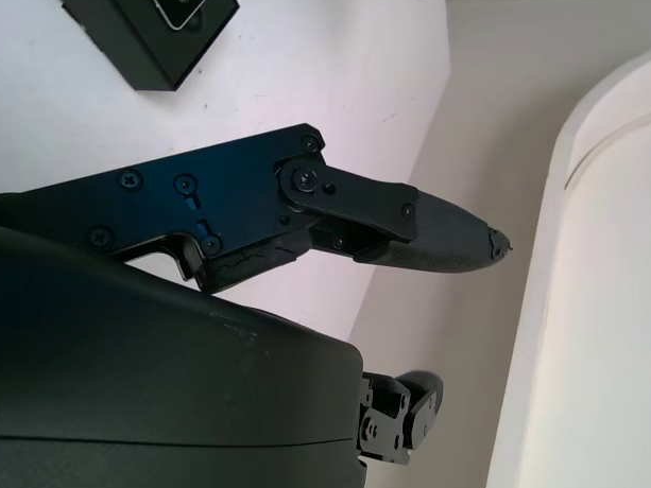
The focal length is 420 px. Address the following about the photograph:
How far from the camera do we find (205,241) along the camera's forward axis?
8.0 cm

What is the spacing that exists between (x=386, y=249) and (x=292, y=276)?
40.6 cm

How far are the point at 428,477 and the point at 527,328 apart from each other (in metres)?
0.247

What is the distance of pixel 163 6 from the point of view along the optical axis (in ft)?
0.758

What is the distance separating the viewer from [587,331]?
618mm

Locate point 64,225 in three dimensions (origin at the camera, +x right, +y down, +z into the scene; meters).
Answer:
(-0.043, -0.003, 0.069)

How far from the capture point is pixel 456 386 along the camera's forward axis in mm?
608

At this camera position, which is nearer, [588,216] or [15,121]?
[15,121]

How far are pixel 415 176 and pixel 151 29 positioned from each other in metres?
0.676

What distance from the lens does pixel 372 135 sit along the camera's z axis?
0.632 metres

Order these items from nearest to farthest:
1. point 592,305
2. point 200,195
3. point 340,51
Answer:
point 200,195
point 340,51
point 592,305

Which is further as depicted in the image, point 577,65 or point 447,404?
point 577,65

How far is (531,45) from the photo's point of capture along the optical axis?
0.919m

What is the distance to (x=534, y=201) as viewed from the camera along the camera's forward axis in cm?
72.2

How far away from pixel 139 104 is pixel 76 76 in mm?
43

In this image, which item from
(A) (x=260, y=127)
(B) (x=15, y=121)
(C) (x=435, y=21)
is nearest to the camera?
(B) (x=15, y=121)

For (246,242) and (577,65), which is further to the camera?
(577,65)

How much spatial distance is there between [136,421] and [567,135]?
731 mm

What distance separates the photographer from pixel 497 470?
45.1 centimetres

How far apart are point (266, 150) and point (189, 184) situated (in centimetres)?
1.8

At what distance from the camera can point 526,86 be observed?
870 millimetres

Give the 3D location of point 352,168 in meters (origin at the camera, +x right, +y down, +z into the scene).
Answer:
(0.038, -0.108, 0.592)

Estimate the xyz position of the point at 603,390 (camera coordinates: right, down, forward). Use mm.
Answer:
(393, 208, 577)
